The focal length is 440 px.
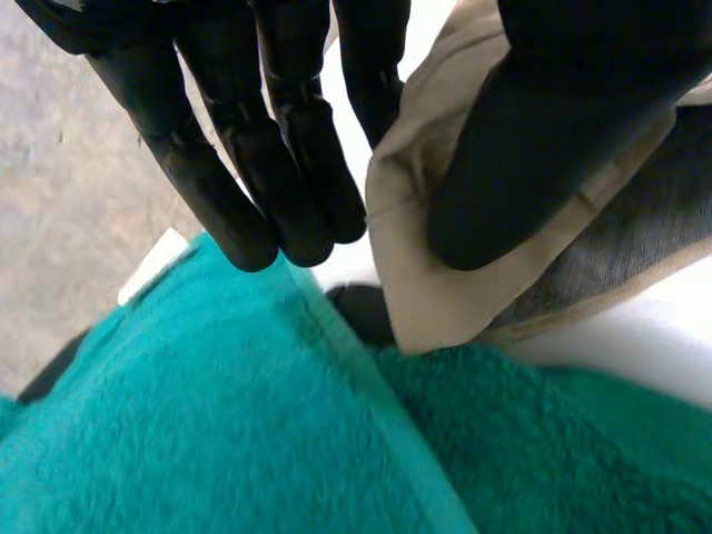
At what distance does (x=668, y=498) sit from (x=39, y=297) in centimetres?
49.3

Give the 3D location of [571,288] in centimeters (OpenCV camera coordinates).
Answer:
(6.7, 0.6, 13.6)

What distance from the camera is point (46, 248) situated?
1.347 feet

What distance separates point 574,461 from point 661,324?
1.97 inches

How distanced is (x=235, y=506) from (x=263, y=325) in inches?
2.70

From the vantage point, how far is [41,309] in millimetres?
419

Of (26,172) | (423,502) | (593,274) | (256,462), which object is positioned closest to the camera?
(423,502)

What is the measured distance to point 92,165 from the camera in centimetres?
41.7

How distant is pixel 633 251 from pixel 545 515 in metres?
0.085

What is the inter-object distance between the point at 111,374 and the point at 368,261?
0.123 m

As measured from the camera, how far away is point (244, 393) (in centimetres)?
12.9

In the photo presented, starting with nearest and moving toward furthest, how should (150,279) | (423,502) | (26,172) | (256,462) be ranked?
(423,502), (256,462), (150,279), (26,172)

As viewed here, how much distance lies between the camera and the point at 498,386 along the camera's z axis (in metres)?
0.106

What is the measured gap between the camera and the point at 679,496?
0.287 ft

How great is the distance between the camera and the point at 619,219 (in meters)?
0.139

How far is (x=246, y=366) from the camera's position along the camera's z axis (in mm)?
140

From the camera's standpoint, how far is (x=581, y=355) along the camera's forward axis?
0.408 ft

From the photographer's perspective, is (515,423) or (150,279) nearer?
(515,423)

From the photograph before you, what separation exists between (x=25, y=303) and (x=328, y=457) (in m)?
0.438

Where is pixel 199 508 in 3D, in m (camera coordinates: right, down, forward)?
(-0.038, 0.057, 0.103)

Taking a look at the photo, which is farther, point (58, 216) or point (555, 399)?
point (58, 216)

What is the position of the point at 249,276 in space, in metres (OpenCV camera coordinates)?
(-0.049, 0.003, 0.200)

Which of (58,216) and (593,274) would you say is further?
(58,216)
